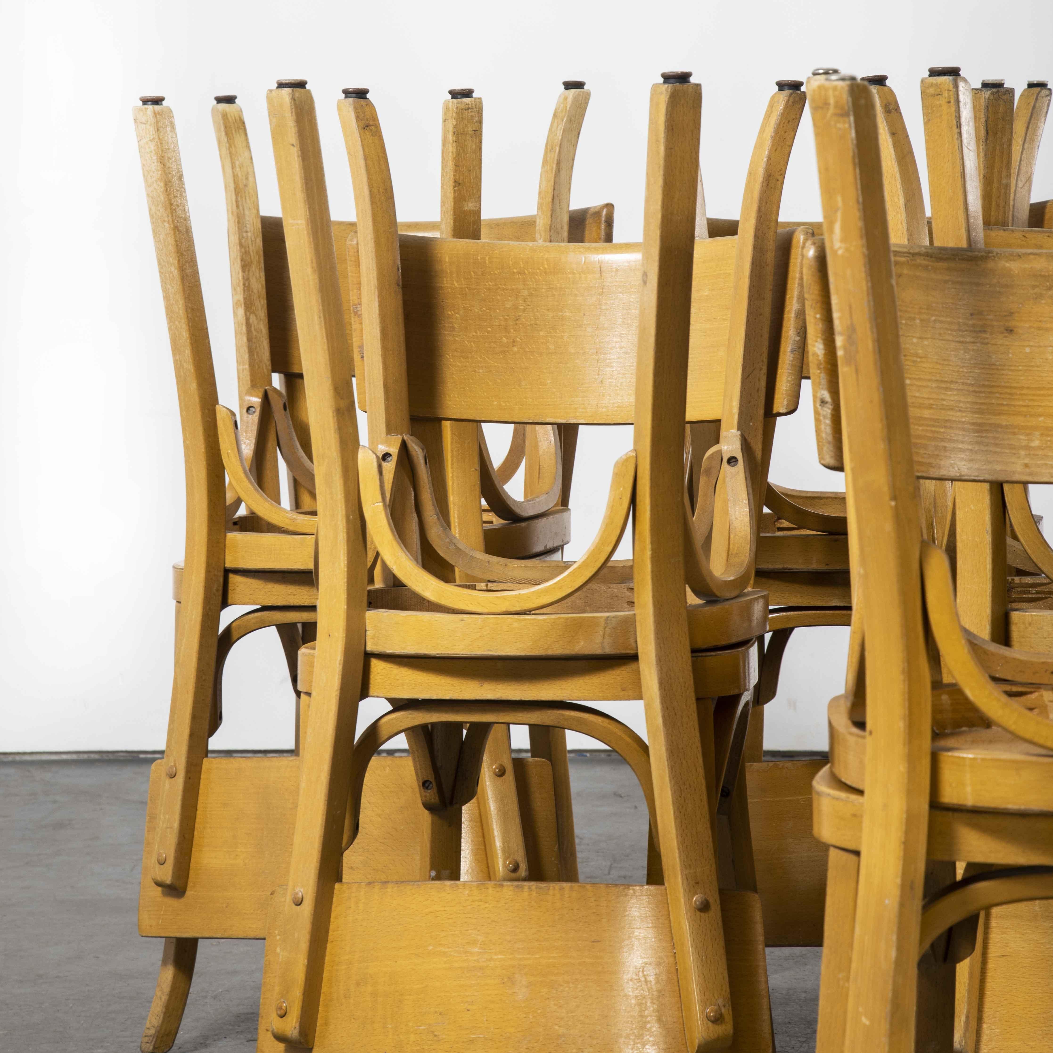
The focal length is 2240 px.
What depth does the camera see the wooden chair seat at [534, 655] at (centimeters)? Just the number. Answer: 186.7
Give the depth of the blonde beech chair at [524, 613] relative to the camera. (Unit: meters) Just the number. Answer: 1.958
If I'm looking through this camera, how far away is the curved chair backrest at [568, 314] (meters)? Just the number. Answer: 2.002
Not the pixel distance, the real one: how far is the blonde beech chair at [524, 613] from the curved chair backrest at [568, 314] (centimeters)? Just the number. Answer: 27.1
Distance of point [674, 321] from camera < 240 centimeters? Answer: yep
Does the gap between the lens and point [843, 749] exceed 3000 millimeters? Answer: nope
